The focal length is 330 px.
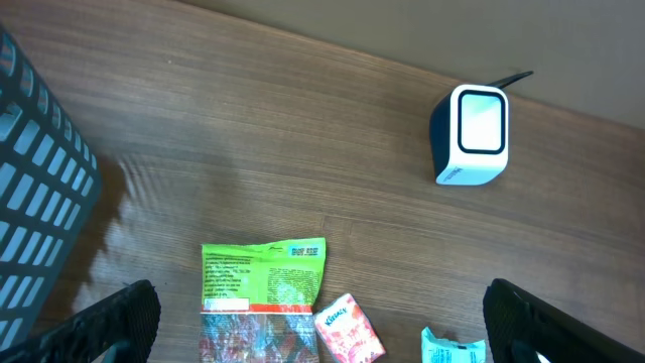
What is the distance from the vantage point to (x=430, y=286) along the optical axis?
42.2cm

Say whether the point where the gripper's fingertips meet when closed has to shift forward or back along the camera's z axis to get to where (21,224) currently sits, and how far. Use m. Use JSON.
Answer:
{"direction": "forward", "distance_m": 0.154}

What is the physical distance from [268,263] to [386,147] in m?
0.24

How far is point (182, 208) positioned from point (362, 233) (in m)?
0.23

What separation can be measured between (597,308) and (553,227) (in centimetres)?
12.0

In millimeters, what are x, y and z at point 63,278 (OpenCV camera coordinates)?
(-278, 104, 349)

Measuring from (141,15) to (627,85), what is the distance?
29.47 inches

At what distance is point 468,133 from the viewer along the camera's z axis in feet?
1.40

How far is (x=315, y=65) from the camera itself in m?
0.51

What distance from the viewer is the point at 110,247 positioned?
0.37 meters

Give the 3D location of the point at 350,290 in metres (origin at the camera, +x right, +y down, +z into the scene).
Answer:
(0.035, 0.133, 0.402)

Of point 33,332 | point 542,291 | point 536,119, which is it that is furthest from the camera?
point 536,119

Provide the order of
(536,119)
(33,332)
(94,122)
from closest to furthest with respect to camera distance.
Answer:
1. (33,332)
2. (94,122)
3. (536,119)

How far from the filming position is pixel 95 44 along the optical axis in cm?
45.1

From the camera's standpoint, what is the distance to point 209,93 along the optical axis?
457 mm

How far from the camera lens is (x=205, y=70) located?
469 mm

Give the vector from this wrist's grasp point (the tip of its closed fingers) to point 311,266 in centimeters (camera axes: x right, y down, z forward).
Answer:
(-1.0, 6.5, 28.7)

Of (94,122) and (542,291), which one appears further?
(542,291)

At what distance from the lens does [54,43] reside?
44.0 cm

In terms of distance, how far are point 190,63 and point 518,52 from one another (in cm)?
48.1

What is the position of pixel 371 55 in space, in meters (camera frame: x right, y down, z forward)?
(0.082, -0.207, 0.534)

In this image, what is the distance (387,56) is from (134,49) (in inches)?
15.04

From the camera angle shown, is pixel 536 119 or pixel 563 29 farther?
pixel 536 119

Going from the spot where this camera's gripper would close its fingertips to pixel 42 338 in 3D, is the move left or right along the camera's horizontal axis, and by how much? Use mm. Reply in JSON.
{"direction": "left", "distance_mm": 54}

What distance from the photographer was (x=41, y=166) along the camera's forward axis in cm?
25.4

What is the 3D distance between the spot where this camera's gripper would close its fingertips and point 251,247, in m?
0.29

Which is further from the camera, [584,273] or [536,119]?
[536,119]
